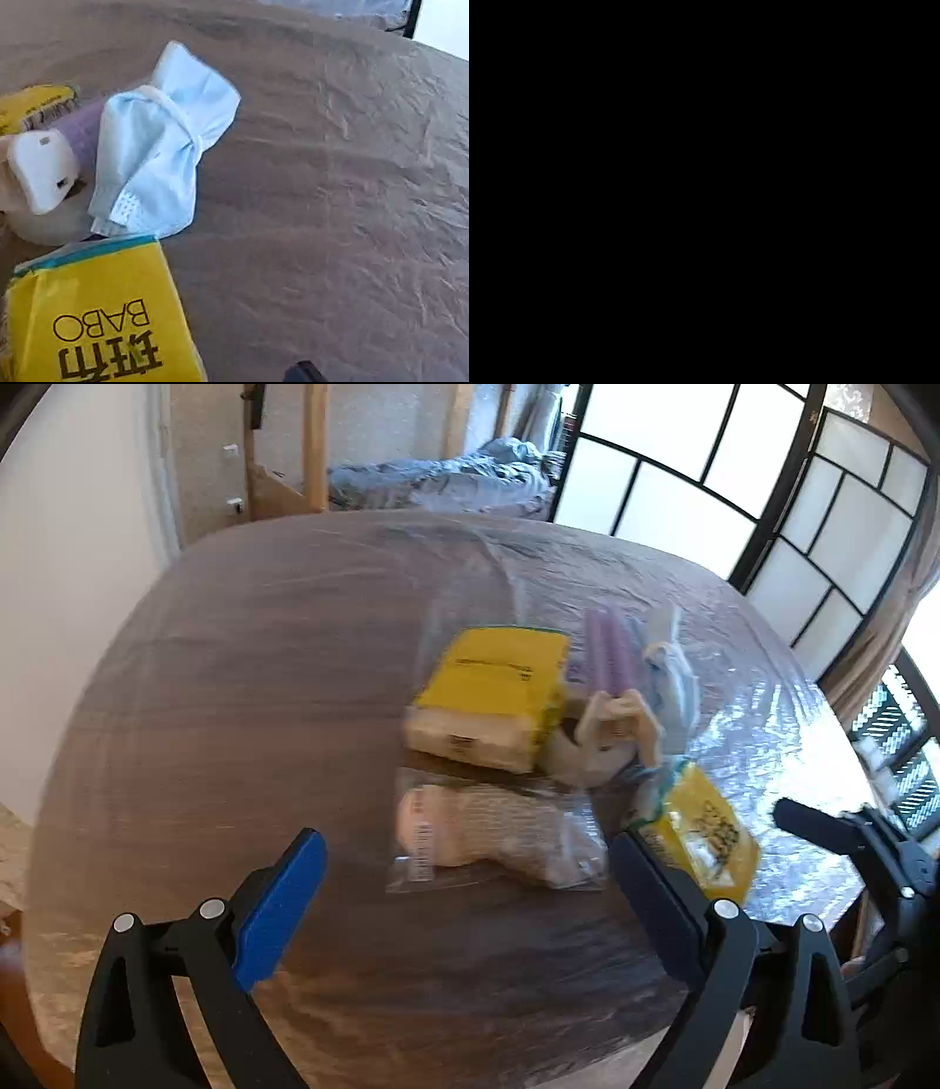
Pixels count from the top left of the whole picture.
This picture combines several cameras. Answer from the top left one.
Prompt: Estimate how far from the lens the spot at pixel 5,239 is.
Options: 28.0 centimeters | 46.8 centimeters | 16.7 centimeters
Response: 16.7 centimeters

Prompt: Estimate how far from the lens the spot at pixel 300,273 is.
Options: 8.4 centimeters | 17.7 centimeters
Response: 17.7 centimeters

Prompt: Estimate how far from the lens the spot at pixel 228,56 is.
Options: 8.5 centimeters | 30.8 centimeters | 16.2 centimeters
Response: 30.8 centimeters

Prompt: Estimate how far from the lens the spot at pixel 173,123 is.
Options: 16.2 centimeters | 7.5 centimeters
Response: 16.2 centimeters

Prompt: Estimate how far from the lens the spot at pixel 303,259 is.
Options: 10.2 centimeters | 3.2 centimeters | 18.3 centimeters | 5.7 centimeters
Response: 18.3 centimeters

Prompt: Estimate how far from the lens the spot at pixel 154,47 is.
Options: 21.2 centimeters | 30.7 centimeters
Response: 30.7 centimeters

